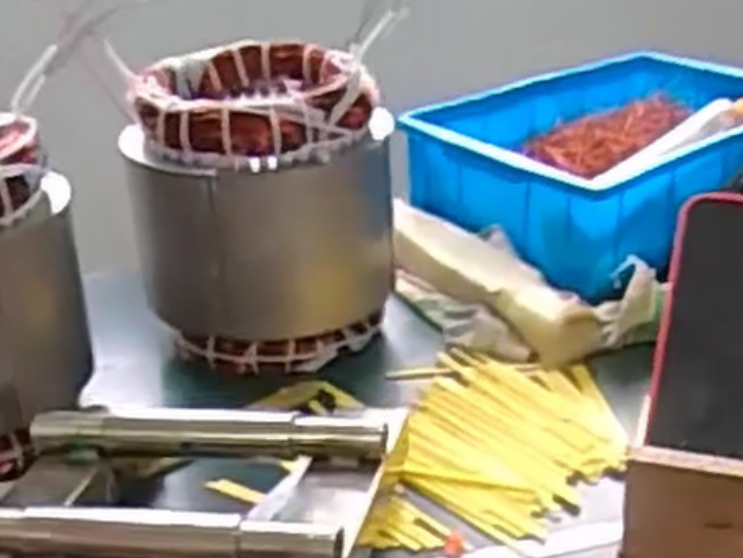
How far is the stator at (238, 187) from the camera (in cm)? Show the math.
Edges: (254, 40), (254, 373)
Actual size ≈ 20.3 cm
Apparent size = 373 − 40 = 333 px
Focal length ≈ 1210 px
Depth = focal length × actual size ÷ apparent size = 1210 × 20.3 ÷ 333 = 73.8 cm
